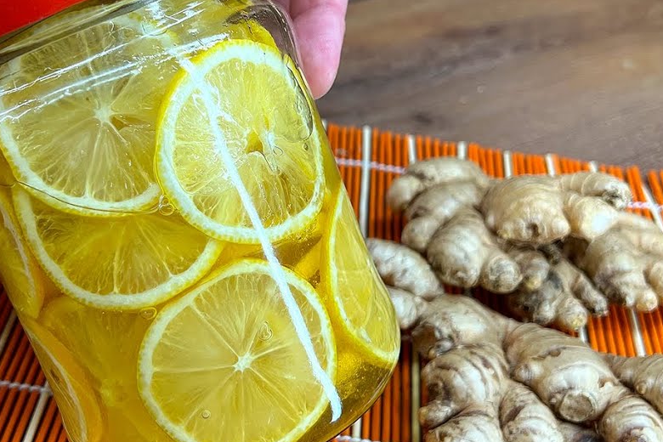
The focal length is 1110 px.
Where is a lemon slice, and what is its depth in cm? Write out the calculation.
Pixel: (116, 254)
Edges: (29, 239), (212, 267)
Span in the image = sqrt((212 - 29)^2 + (267 - 239)^2) = 185 px
Real span: about 5.4 cm
Distance from the camera = focal length * real span / span in the image = 1110 * 5.4 / 185 = 32.4 cm
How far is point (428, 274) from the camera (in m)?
0.441
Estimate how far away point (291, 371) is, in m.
0.339
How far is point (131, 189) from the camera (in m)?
0.322
